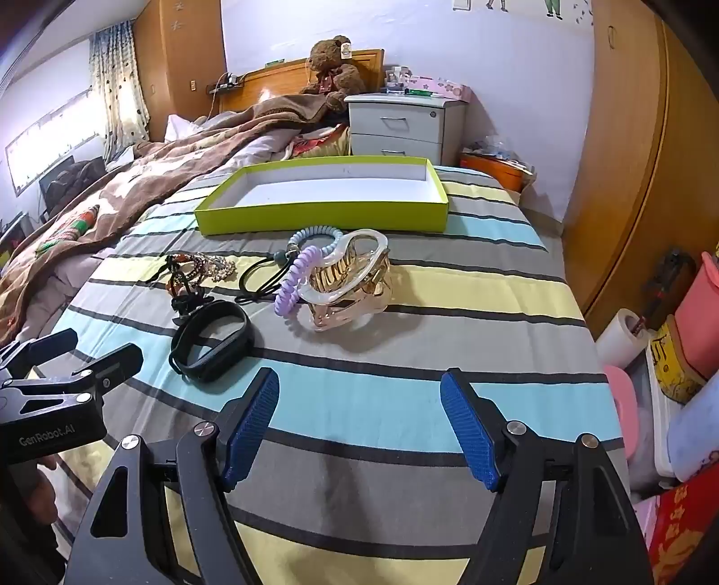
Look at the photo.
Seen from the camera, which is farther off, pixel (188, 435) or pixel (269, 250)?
pixel (269, 250)
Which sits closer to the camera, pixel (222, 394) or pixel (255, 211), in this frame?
pixel (222, 394)
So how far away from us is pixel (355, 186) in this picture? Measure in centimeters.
35.0
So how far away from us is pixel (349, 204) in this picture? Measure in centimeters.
24.9
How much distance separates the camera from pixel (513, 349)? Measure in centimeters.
16.5
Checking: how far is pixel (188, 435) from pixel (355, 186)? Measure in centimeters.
34.9
